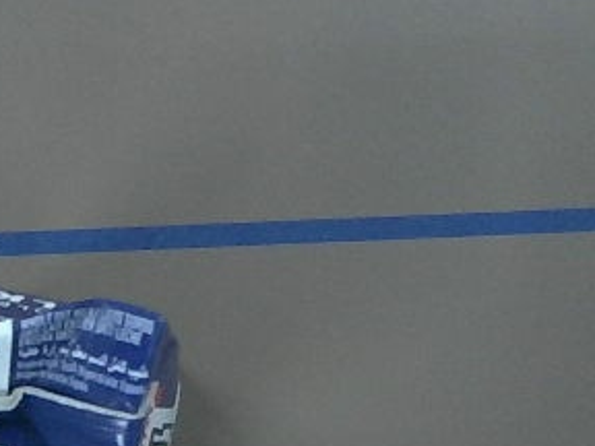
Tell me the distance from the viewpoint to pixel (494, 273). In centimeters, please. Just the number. 41.7
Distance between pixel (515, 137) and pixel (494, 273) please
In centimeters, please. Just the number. 6.1
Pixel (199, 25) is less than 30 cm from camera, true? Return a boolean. false
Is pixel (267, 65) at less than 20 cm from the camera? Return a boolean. false
